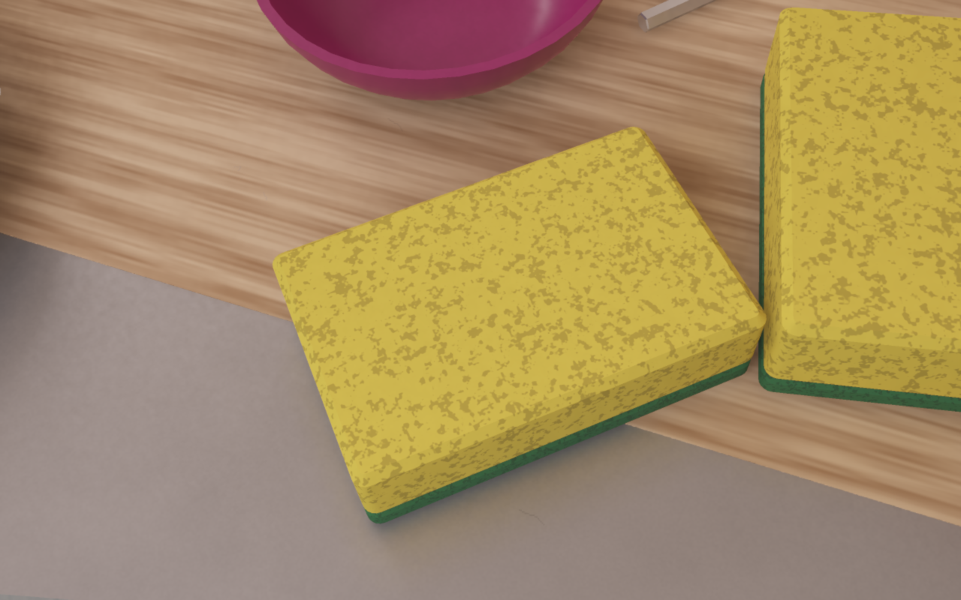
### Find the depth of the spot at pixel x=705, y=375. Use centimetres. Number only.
23.1

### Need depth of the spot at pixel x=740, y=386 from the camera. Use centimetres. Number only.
24.0

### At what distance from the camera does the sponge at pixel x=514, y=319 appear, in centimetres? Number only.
22.3

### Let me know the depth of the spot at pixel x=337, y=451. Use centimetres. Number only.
23.7

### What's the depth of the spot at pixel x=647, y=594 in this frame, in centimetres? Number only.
21.6

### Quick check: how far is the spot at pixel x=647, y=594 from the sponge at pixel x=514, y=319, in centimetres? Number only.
6.5

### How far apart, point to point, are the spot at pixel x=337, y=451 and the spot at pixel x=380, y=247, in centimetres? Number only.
4.8

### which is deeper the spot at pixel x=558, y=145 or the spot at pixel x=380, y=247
spot at pixel x=558, y=145

